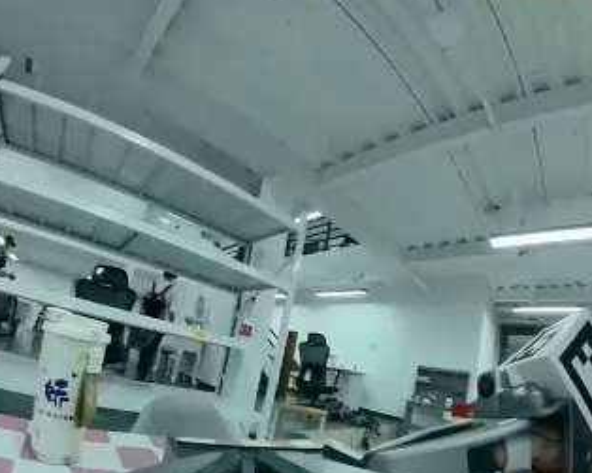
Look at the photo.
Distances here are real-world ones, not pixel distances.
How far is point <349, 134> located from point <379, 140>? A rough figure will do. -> 27 cm
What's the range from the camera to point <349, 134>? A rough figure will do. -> 260 cm
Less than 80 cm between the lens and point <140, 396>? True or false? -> False
